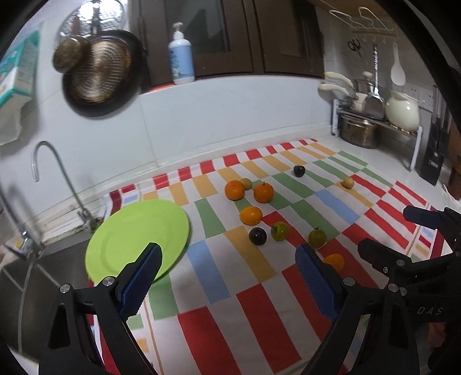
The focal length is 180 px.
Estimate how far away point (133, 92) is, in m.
0.325
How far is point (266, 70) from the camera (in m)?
0.497
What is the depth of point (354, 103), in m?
0.498
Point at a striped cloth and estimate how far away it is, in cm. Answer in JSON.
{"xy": [236, 307], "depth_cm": 18.5}
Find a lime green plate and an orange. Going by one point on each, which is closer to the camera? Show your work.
Lime green plate: pixel (159, 221), depth ≈ 32.3 cm
Orange: pixel (250, 215), depth ≈ 28.7 cm
Compare the depths: 28.7 < 32.3
Closer: orange
